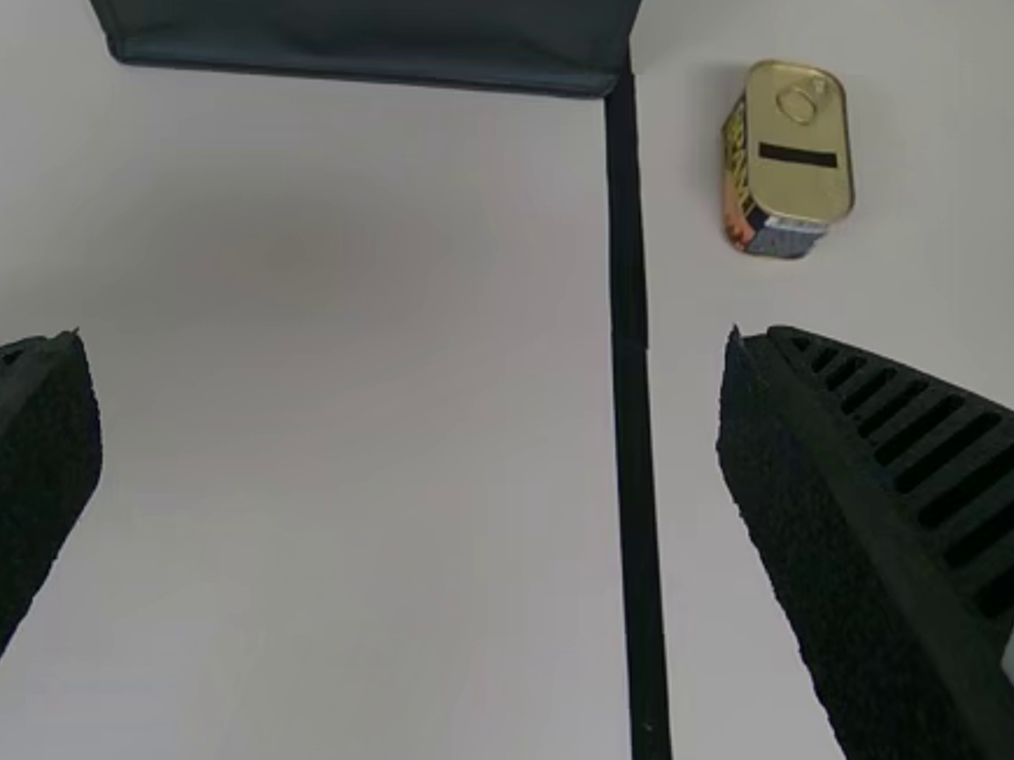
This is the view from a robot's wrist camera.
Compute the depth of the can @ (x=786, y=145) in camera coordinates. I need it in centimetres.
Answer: 48.2 cm
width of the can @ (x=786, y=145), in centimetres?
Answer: 6.5 cm
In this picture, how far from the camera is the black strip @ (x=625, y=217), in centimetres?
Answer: 50.8 cm
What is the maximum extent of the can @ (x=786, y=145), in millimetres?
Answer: 108 mm
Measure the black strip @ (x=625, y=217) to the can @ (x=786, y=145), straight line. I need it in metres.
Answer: 0.092 m
